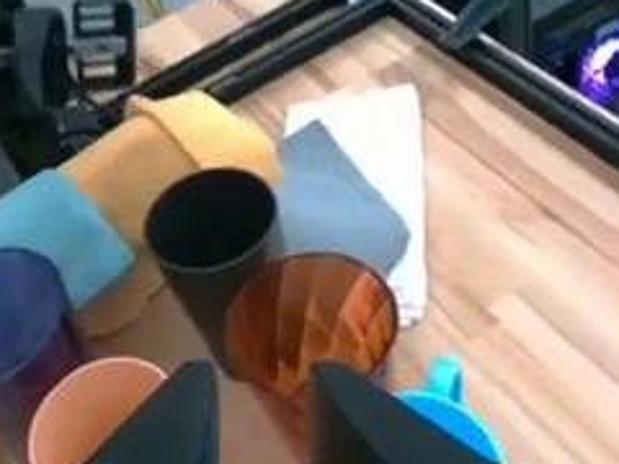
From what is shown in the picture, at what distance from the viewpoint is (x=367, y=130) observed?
74.6 centimetres

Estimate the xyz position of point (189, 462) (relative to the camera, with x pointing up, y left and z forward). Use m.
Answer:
(-0.021, 0.011, 0.075)

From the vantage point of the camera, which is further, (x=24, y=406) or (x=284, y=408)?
(x=284, y=408)

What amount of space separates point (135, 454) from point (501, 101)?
27.98 inches

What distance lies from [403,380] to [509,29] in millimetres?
386

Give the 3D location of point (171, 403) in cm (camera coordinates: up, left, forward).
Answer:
(-1.9, 1.5, 9.0)

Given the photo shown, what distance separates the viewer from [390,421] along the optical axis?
0.291ft

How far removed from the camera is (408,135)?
2.406ft

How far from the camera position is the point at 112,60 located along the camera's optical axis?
504 mm

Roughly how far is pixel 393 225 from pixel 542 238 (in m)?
0.108

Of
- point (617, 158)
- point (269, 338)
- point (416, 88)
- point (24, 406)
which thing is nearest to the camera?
point (24, 406)

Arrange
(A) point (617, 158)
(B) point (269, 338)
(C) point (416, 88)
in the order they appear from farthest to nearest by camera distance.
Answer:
(C) point (416, 88)
(A) point (617, 158)
(B) point (269, 338)

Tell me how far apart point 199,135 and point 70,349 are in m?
0.164

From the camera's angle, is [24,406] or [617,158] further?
[617,158]

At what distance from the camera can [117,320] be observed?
0.577 metres

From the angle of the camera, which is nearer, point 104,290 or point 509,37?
point 104,290

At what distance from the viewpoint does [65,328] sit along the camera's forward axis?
414mm

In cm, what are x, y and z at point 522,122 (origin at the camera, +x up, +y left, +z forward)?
(9.1, -17.3, 73.1)

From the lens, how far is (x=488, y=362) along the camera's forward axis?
584 mm

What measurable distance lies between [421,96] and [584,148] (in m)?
0.147

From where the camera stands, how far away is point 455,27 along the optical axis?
78.1cm

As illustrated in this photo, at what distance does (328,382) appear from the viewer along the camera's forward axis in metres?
0.103

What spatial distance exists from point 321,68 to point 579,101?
236 millimetres
